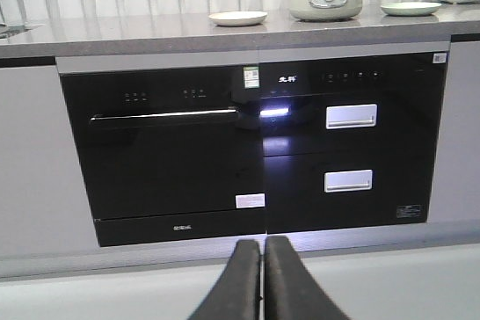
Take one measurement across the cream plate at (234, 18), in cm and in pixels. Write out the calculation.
True size ≈ 17.5 cm
Edge pixels: (210, 18), (265, 18)
Size in the image = 265 - 210 = 55 px
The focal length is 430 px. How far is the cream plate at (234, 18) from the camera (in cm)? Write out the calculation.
Depth = focal length × true size / size in the image = 430 × 17.5 / 55 = 136.8 cm
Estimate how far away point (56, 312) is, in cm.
139.9
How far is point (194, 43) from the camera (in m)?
1.27
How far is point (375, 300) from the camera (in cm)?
139.2
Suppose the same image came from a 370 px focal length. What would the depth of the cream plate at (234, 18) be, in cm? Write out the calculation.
Depth = focal length × true size / size in the image = 370 × 17.5 / 55 = 117.7 cm
